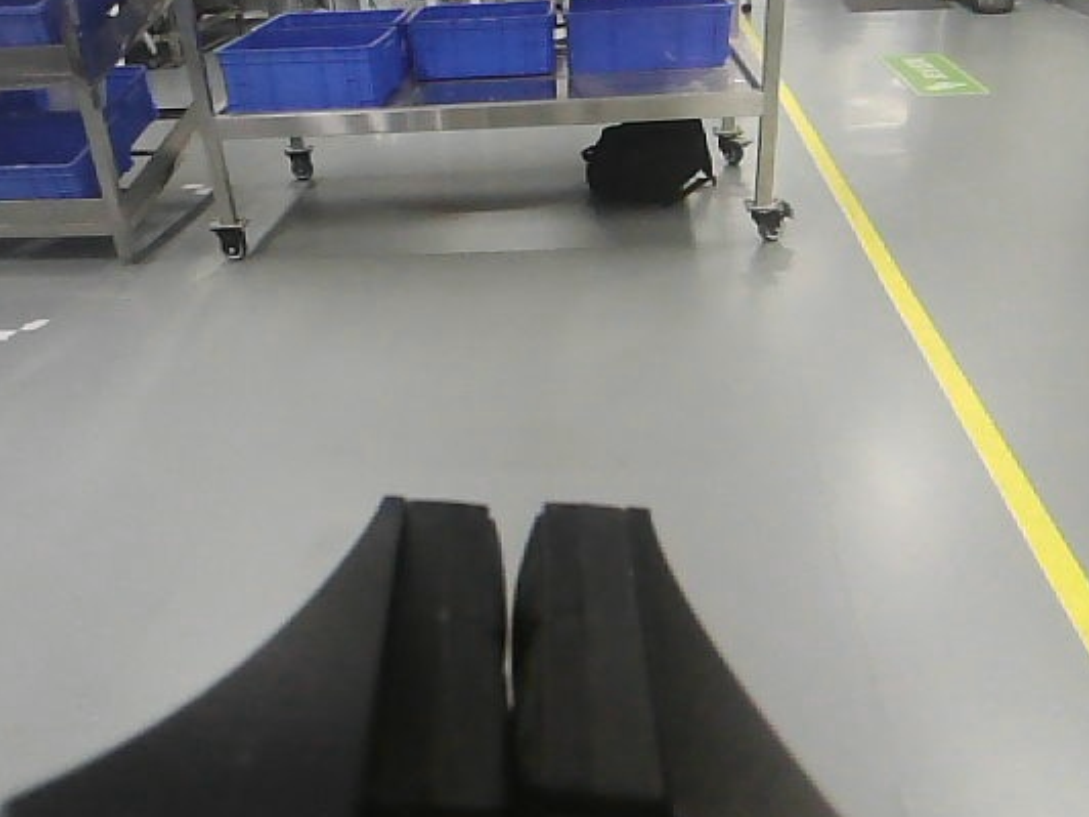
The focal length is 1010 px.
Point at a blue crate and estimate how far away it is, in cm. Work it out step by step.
Position in the image: (619, 31)
Edges: (570, 35), (729, 27)
Apparent size = sqrt((729 - 570)^2 + (35 - 27)^2) = 159 px
Physical size: about 41.6 cm
Depth = focal length * physical size / apparent size = 1010 * 41.6 / 159 = 264.3 cm
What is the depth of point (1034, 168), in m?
2.95
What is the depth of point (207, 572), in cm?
154.4
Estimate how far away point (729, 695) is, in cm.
8.7
